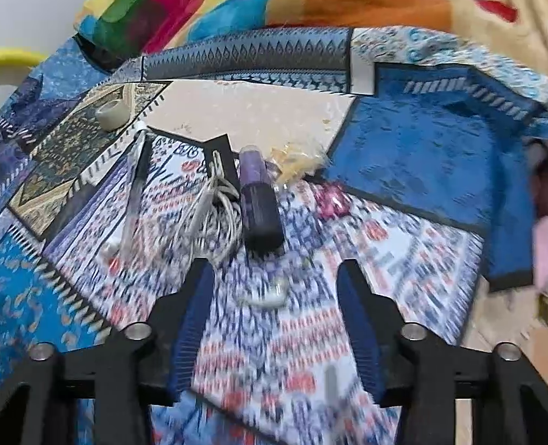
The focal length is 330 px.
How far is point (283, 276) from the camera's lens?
0.208m

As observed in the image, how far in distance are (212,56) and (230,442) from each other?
0.447 metres

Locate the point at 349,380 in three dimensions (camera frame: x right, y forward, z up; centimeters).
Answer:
(4.2, 16.7, -8.8)

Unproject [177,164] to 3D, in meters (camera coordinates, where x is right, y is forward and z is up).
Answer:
(-0.084, 0.279, 0.050)

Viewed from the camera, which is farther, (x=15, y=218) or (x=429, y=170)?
(x=15, y=218)

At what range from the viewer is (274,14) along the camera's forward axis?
1.161ft

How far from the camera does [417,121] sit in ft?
0.825

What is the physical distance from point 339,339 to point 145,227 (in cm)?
16.7

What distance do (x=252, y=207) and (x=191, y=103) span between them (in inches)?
6.78

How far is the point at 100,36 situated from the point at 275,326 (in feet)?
2.161

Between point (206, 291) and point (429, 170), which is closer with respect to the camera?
point (206, 291)

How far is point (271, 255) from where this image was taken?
0.217 m

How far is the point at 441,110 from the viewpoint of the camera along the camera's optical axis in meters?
0.265

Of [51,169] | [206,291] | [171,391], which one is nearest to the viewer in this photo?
[171,391]

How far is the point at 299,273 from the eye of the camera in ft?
0.678

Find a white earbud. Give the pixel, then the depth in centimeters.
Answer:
(271,295), 20.3 centimeters

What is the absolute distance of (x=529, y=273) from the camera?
0.188 meters

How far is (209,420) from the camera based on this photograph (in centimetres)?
16.8
